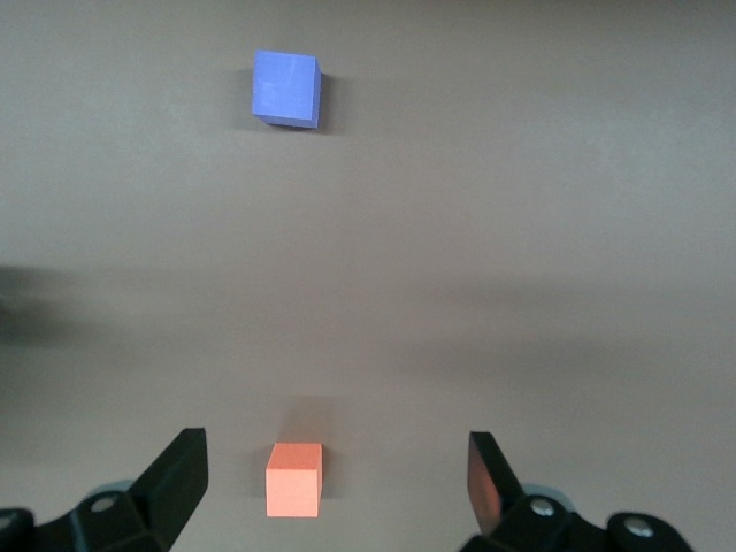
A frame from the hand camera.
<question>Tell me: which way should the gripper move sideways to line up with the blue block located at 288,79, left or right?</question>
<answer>Left.</answer>
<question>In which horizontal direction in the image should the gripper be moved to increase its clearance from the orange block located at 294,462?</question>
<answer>Right.</answer>
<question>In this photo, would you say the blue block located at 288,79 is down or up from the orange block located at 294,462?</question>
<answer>Up.</answer>
